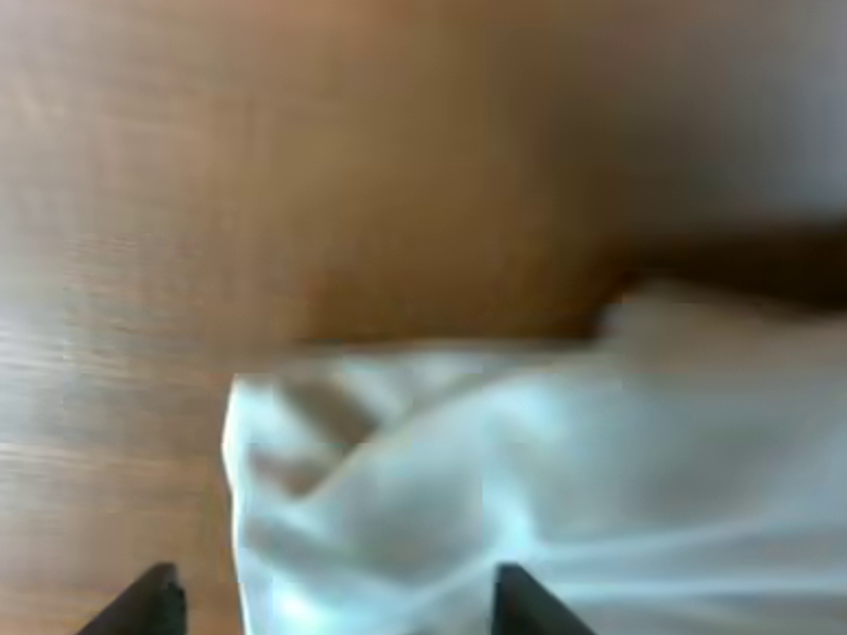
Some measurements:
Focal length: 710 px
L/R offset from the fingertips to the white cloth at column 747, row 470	right: 2.6 inches
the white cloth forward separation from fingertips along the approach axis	1.0 inches
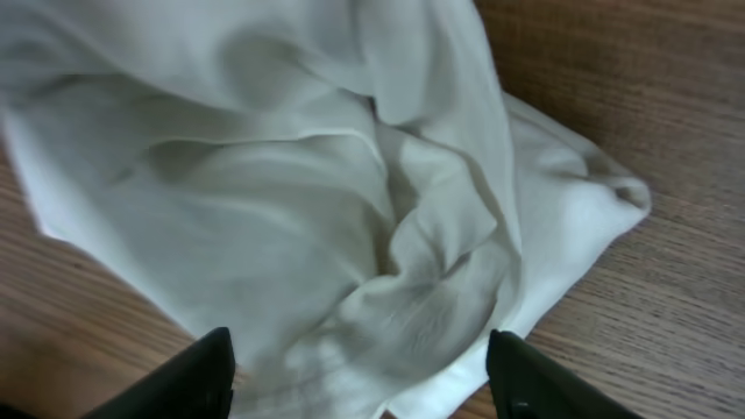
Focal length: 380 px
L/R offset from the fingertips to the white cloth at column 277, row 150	left: 1.5 inches
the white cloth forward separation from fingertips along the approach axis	3.0 inches
